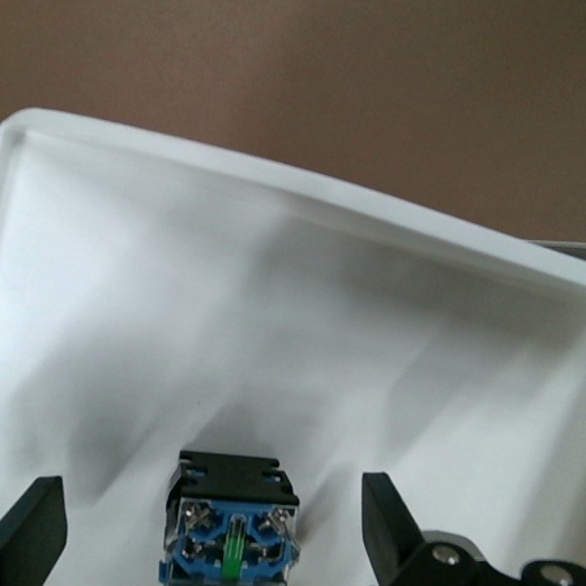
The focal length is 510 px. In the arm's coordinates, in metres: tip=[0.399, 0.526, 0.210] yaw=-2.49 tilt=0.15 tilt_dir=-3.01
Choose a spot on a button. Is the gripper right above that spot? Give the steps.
Button: pixel (231, 534)
Spot straight below the gripper: (214, 483)
Gap right in the image ≈ 0.002 m
Gap up in the image ≈ 0.001 m
Image right, in the arm's axes = (cos(yaw), sin(yaw)) = (cos(-2.49), sin(-2.49)) = (-0.795, -0.606)
Image up, in the arm's axes = (-sin(yaw), cos(yaw)) = (0.606, -0.795)
Move = gap right × image right + gap up × image up = 0.002 × (-0.795, -0.606) + 0.001 × (0.606, -0.795) = (-0.001, -0.002) m
New position = tip + move = (0.399, 0.526) + (-0.001, -0.002) = (0.398, 0.524) m
Length of the move = √((-0.001)² + (-0.002)²) = 0.002 m
Lined up (within 0.02 m)? 0.002 < 0.02, so yes
